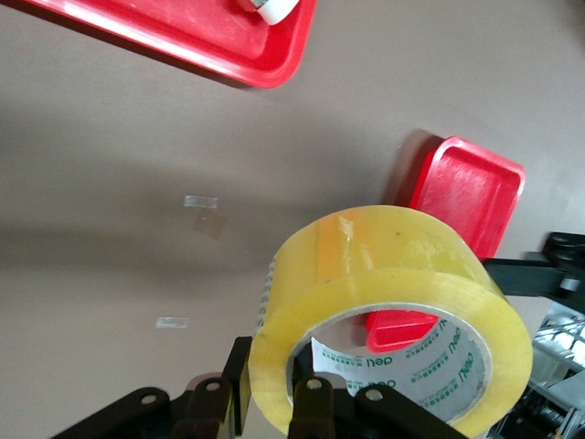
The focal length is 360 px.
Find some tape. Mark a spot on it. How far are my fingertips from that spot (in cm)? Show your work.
Where the fingertips would meet: pixel (273, 357), depth ≈ 16.4 cm
Tape: pixel (362, 260), depth ≈ 12.0 cm
Forward = object depth - fingertip depth = 12.0 - 16.4 = -4.4 cm
Right of the fingertips ≈ 3.3 cm
Down from the fingertips ≈ -5.0 cm
Total distance = √(forward² + right² + down²) = √((-4.4)² + 3.3² + (-5.0)²) = 7.4 cm
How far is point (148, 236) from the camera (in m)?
0.330
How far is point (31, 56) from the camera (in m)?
0.243
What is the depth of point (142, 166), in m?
0.306
